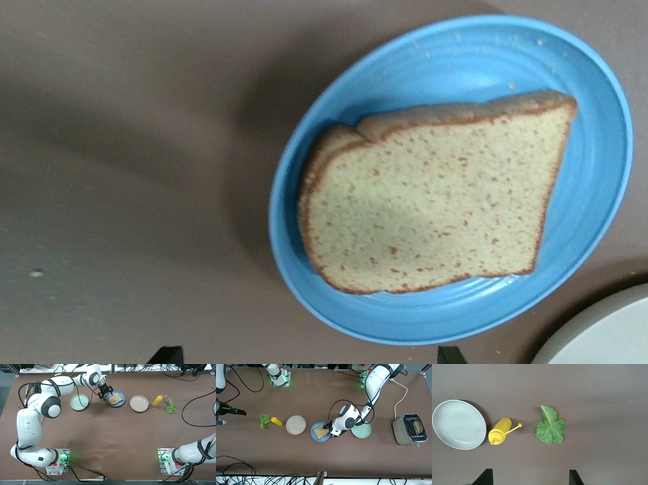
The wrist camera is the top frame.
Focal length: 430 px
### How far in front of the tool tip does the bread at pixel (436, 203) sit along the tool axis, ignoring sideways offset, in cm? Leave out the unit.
6.6

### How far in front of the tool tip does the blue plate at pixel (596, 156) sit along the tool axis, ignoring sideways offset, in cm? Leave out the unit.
8.3

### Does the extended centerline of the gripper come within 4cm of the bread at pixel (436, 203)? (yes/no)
No.

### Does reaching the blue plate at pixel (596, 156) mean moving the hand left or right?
right

